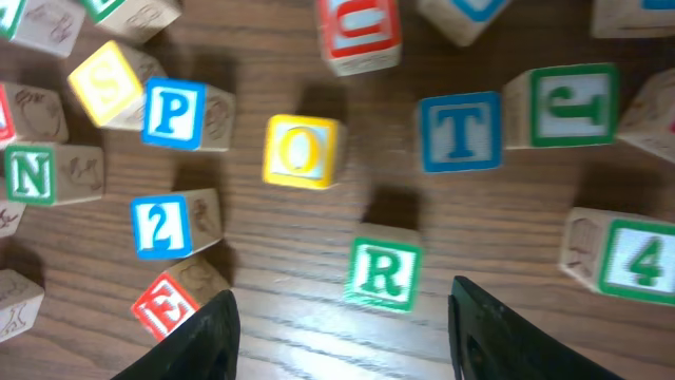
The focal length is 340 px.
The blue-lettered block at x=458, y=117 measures 3.1 cm across.
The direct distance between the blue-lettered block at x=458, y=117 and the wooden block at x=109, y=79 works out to 15.8 cm.
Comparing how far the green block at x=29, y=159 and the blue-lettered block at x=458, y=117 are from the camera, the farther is the green block.
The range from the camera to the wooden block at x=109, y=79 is 15.9 cm.
